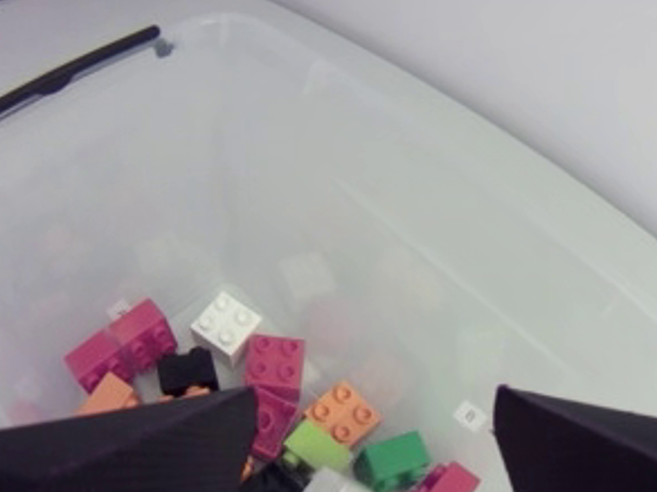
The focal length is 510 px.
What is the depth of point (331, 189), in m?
0.219
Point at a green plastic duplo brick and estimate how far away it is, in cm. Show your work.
Location: (309, 448)
Endpoints: (284, 442), (345, 447)
Apparent size = sqrt((345 - 284)^2 + (447 - 442)^2) = 61 px
Physical size ≈ 3.1 cm
Depth = focal length * physical size / apparent size = 510 * 3.1 / 61 = 25.9 cm
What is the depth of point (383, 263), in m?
0.218
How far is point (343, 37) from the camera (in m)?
0.562
